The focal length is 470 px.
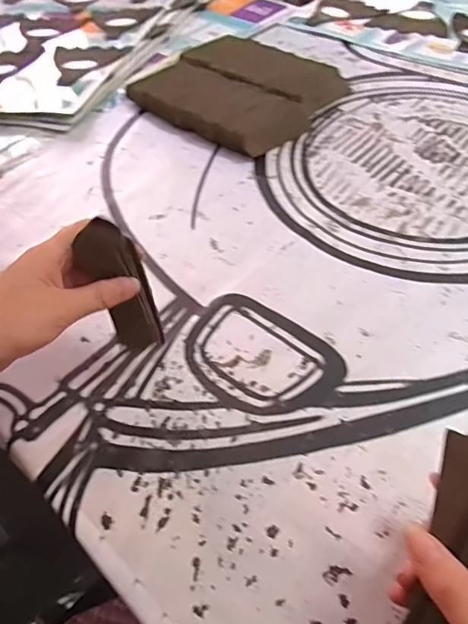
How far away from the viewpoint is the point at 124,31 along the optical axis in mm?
772

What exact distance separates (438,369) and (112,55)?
655 mm

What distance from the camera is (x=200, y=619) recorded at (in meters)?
0.272

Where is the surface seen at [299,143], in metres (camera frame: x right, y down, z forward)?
(0.078, -0.200, 0.560)

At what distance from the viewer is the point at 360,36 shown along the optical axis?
0.722 meters

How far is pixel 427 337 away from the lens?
0.380m

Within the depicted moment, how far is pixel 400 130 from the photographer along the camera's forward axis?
0.563m

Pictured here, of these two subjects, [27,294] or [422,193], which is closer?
[27,294]

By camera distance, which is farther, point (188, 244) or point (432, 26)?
point (432, 26)

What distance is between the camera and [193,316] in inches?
16.26

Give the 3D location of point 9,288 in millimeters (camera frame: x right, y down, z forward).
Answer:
(-137, -15, 287)

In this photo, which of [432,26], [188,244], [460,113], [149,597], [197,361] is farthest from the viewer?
[432,26]

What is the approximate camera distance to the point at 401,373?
0.361 m

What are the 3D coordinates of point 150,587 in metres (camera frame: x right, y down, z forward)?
(-0.050, 0.166, 0.285)

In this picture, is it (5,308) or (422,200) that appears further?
(422,200)

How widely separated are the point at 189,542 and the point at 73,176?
43.3cm

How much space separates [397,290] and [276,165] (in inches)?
8.57

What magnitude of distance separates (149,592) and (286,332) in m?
0.212

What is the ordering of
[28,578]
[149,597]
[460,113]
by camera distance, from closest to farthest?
[149,597]
[460,113]
[28,578]

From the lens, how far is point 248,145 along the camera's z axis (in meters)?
0.544

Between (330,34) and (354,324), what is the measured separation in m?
0.560

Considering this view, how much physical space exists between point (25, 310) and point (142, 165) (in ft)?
1.083

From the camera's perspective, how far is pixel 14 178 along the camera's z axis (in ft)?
1.862
